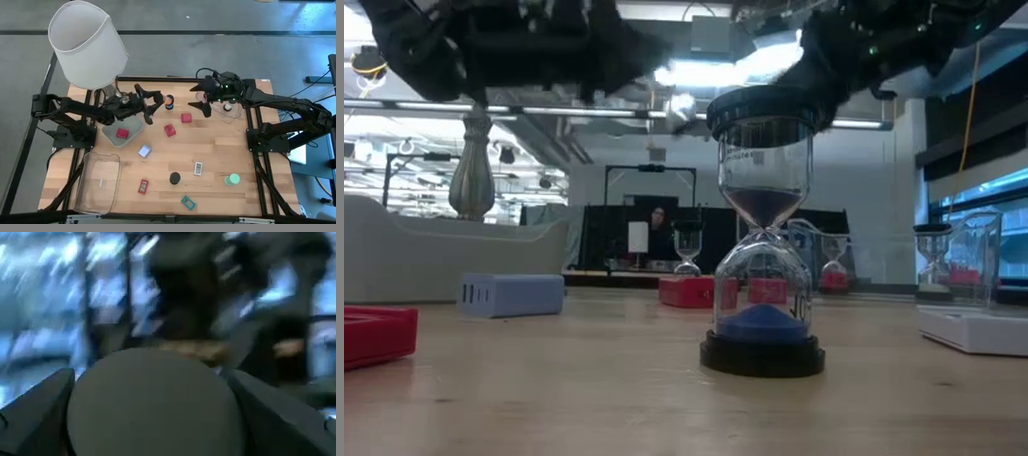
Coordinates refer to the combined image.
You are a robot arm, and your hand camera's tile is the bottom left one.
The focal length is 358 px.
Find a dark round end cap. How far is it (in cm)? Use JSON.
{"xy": [156, 424], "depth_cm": 8.9}
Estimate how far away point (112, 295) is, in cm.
325.3
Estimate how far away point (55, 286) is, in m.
3.395
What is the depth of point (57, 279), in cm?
338.7
